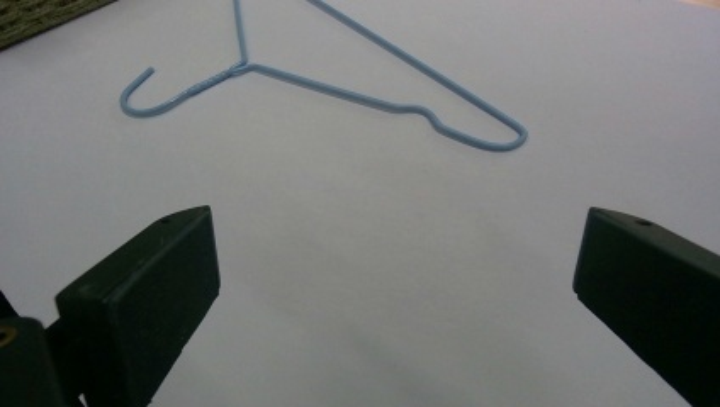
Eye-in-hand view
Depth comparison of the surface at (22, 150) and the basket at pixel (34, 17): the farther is the basket at pixel (34, 17).
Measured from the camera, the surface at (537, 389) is 6.2 in away.
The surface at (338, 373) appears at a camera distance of 6.5 in.
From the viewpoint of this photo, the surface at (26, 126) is 10.7 in away.
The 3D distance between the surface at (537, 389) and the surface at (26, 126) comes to 14.6 in.
